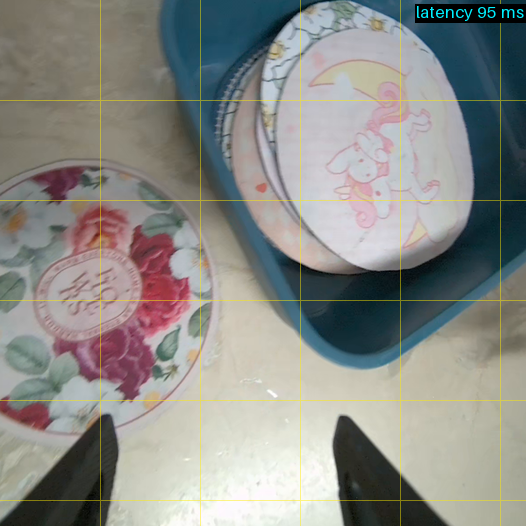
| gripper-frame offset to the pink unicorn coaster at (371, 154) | right: 9.7 cm, up: 5.5 cm, forward: 16.8 cm |
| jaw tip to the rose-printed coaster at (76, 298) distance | 15.1 cm |
